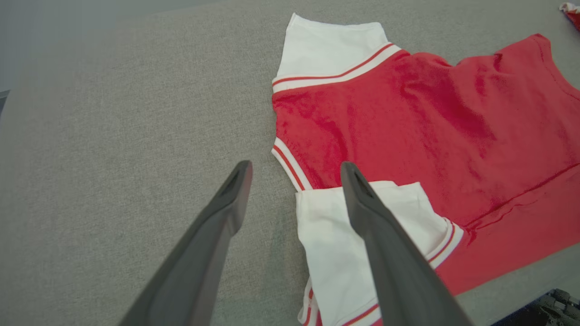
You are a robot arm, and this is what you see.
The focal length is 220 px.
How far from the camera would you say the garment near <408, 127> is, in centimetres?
About 23.7 centimetres from the camera.
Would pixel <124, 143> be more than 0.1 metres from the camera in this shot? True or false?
true
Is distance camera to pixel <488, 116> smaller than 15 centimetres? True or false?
false
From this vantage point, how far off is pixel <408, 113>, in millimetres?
Roughly 243 millimetres.
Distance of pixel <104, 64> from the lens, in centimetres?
The depth is 27.5 centimetres.
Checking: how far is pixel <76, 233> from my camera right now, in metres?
0.200 metres from the camera.
